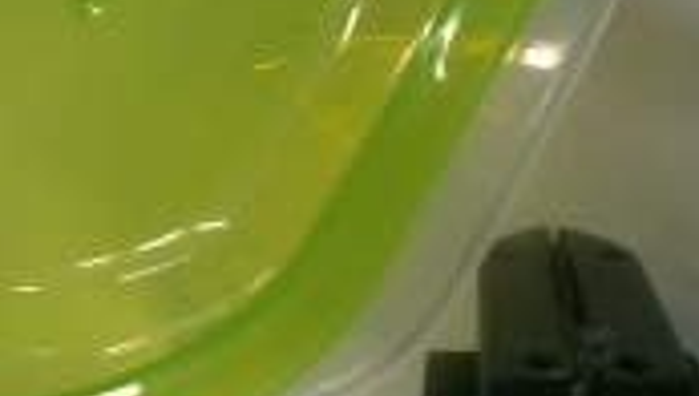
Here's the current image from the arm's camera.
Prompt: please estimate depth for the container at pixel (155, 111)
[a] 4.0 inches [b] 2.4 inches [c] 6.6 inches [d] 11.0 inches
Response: [c] 6.6 inches

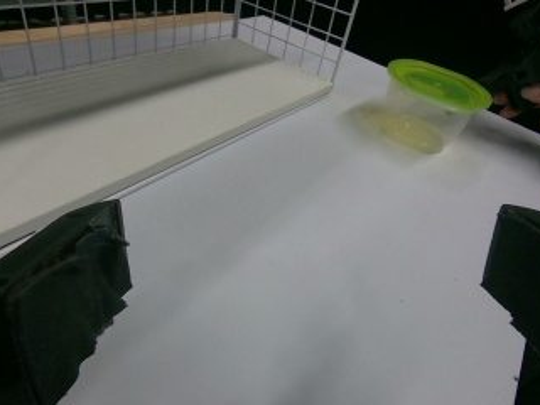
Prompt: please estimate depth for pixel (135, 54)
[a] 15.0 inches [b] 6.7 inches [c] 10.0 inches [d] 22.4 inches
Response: [a] 15.0 inches

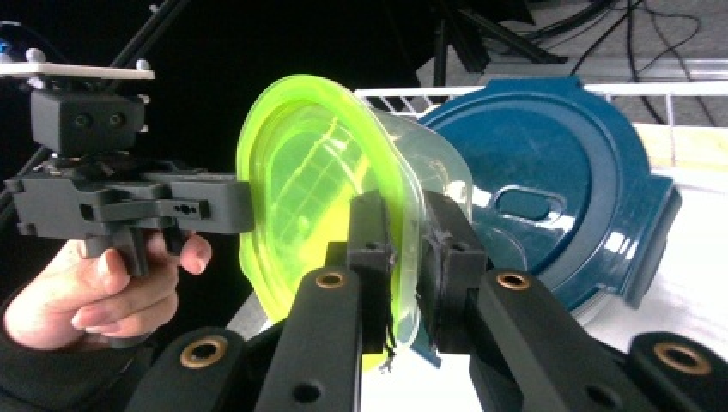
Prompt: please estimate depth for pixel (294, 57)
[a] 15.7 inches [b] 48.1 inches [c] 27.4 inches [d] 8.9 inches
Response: [b] 48.1 inches

